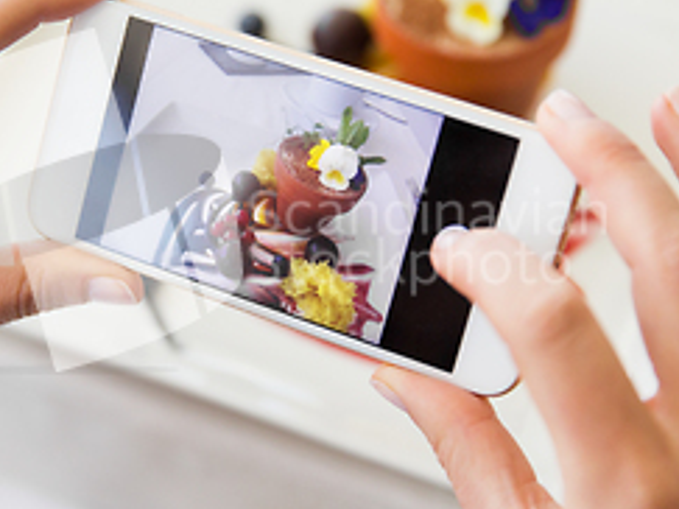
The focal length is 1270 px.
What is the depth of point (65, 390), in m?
0.34
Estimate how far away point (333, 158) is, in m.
0.31
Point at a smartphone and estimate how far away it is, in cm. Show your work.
Position in the image: (289, 183)
Endpoints: (54, 104), (551, 255)
Size in pixels = sqrt((551 - 54)^2 + (255 - 104)^2) = 519 px
Real size ≈ 12.7 cm
Depth = focal length * real size / size in pixels = 1270 * 12.7 / 519 = 31.1 cm
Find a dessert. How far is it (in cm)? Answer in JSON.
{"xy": [484, 1], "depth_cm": 37.6}
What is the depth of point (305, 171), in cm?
30.9
